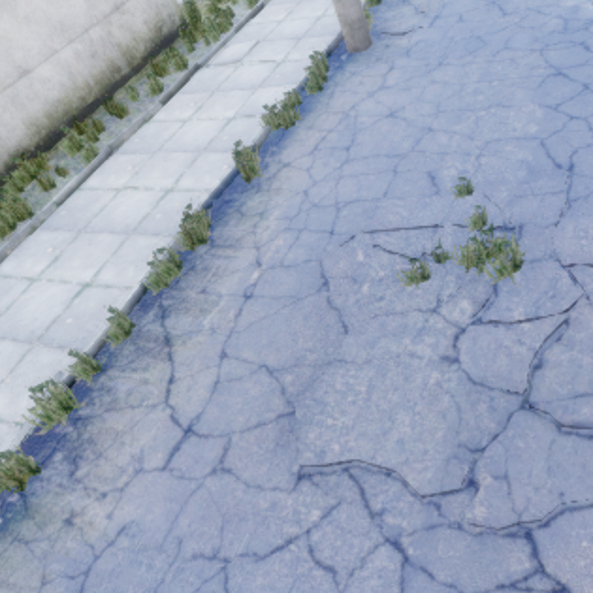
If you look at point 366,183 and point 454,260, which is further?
point 366,183

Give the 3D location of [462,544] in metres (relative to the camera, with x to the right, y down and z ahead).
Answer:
(1.26, 1.86, 4.51)

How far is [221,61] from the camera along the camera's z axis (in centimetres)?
1282

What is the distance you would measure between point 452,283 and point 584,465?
2370 mm

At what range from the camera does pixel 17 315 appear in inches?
346

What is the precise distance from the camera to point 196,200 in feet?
30.5

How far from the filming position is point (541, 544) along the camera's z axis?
428 cm

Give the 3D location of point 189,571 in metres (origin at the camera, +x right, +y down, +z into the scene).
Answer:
(-0.81, 2.21, 5.28)

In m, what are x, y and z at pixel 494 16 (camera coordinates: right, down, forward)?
(3.61, -5.15, 10.26)

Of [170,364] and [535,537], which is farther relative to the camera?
[170,364]

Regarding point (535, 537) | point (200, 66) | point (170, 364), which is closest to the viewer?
point (535, 537)

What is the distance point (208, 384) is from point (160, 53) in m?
10.4

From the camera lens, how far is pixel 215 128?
10.7 m

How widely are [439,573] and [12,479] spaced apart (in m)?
4.23

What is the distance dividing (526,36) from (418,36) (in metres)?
2.10

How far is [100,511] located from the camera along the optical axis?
605 cm

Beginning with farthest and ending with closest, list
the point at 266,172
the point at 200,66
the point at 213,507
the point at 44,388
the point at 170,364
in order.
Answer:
the point at 200,66 > the point at 266,172 > the point at 44,388 > the point at 170,364 > the point at 213,507

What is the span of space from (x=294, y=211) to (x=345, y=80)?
359 cm

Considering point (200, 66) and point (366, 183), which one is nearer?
point (366, 183)

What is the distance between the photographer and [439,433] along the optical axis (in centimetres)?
516

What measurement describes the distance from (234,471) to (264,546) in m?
0.81

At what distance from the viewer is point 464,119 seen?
8323 mm

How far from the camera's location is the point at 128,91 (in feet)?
43.8
